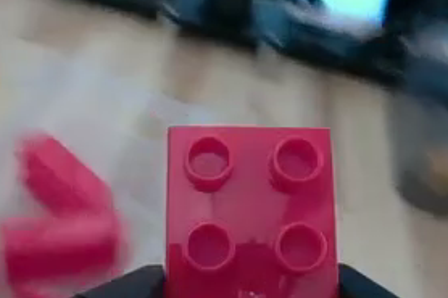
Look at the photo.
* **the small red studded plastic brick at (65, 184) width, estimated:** 35 millimetres
